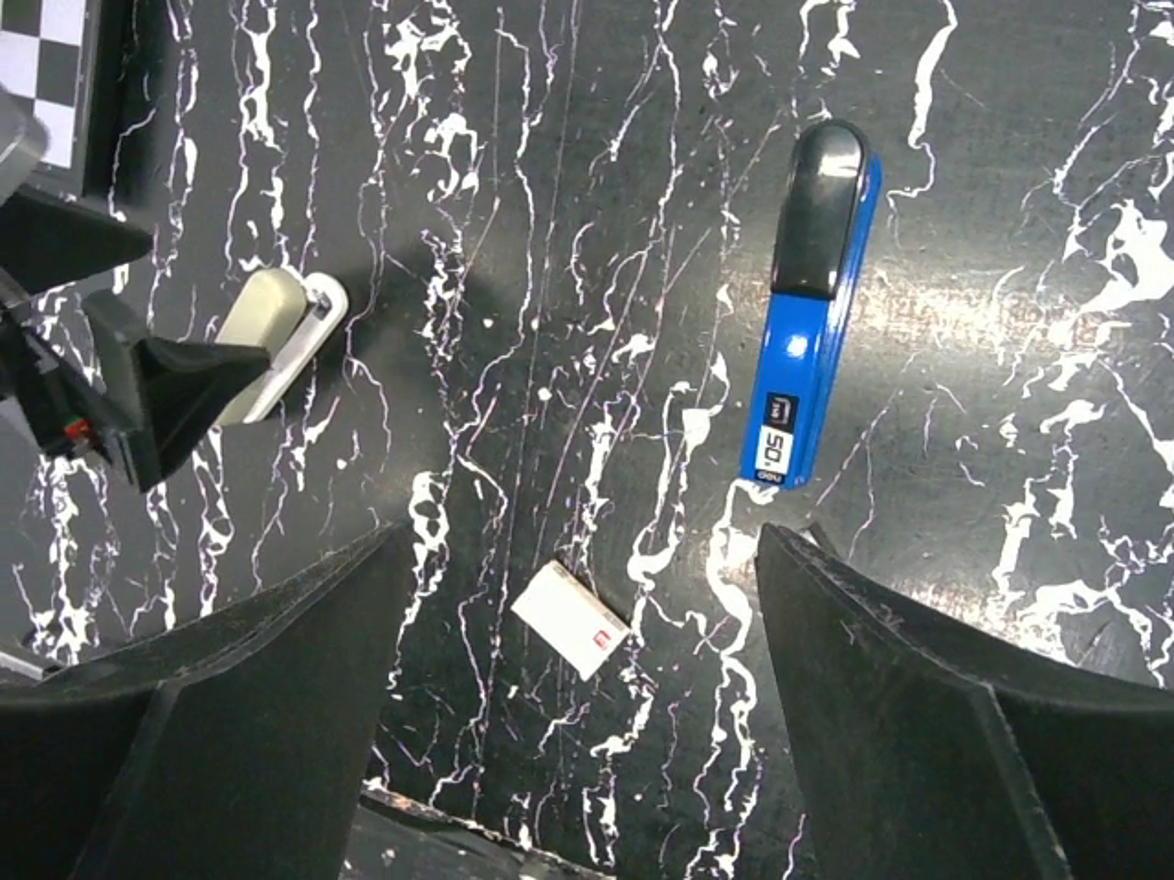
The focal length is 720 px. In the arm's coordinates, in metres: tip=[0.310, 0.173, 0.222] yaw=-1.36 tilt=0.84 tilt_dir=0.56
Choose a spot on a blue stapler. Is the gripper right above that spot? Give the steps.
Blue stapler: at (833, 184)
Going straight down, the gripper lands at: (738, 453)
Offset right in the picture ≈ 0.042 m
Offset up in the picture ≈ 0.107 m
Picture right, in the arm's axes = (cos(yaw), sin(yaw)) = (cos(-1.36), sin(-1.36)) = (0.209, -0.978)
Picture up, in the arm's axes = (-sin(yaw), cos(yaw)) = (0.978, 0.209)
Move = offset right * picture right + offset up * picture up = 0.042 * (0.209, -0.978) + 0.107 * (0.978, 0.209) = (0.113, -0.019) m
Goal = tip + move = (0.310, 0.173) + (0.113, -0.019) = (0.423, 0.154) m
Distance to move = sqrt(0.113^2 + (-0.019)^2) = 0.115 m
Lined up (within 0.02 m)? 0.115 >= 0.02, so no
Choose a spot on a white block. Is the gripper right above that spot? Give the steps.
White block: at (560, 609)
Going straight down, the gripper lands at: (738, 453)
Offset right in the picture ≈ -0.084 m
Offset up in the picture ≈ -0.081 m
Picture right, in the arm's axes = (cos(yaw), sin(yaw)) = (cos(-1.36), sin(-1.36)) = (0.209, -0.978)
Picture up, in the arm's axes = (-sin(yaw), cos(yaw)) = (0.978, 0.209)
Move = offset right * picture right + offset up * picture up = -0.084 * (0.209, -0.978) + (-0.081) * (0.978, 0.209) = (-0.097, 0.065) m
Goal = tip + move = (0.310, 0.173) + (-0.097, 0.065) = (0.213, 0.238) m
Distance to move = sqrt((-0.097)^2 + 0.065^2) = 0.117 m
Lined up (within 0.02 m)? 0.117 >= 0.02, so no
